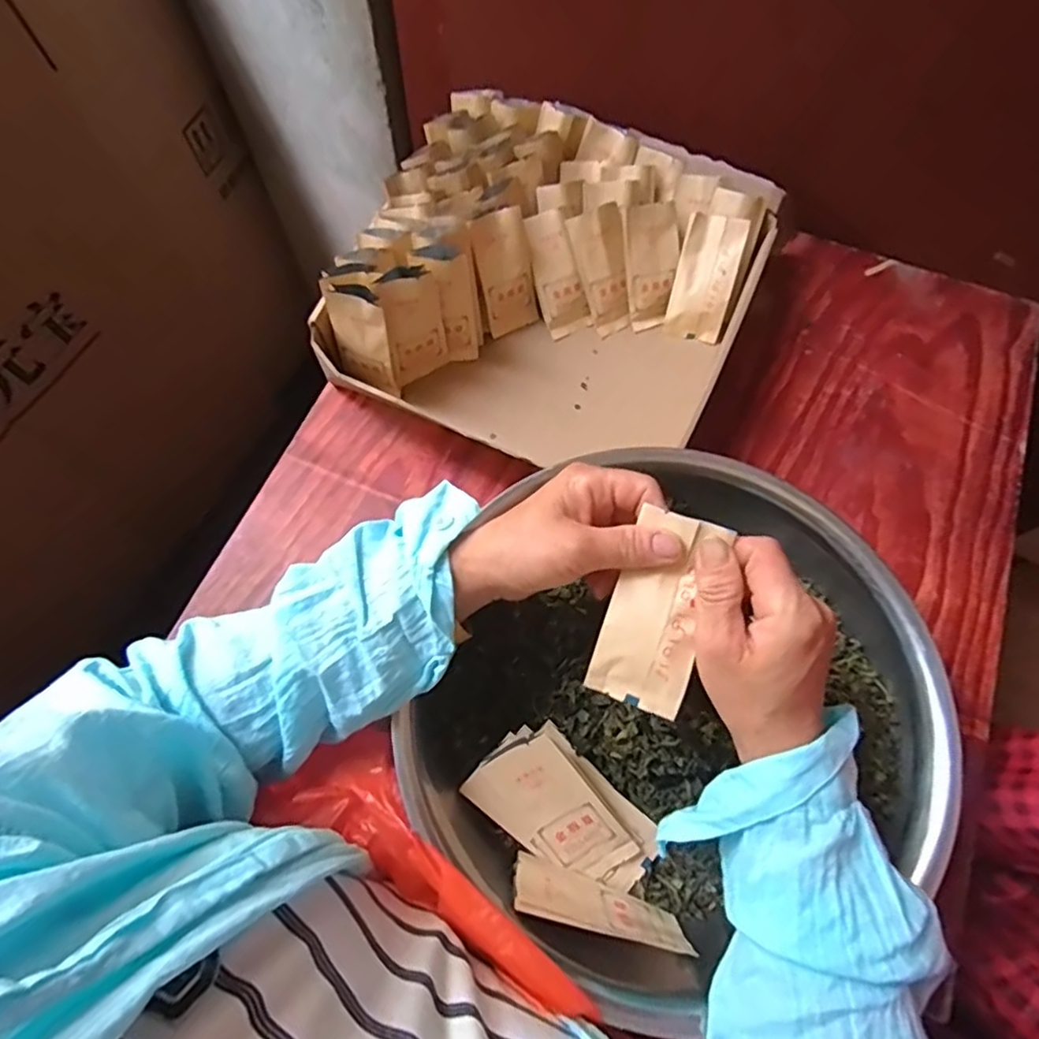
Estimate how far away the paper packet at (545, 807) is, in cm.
41.0
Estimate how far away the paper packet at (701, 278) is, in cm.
57.3
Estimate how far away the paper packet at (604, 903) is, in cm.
38.7
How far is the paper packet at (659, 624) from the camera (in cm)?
33.8
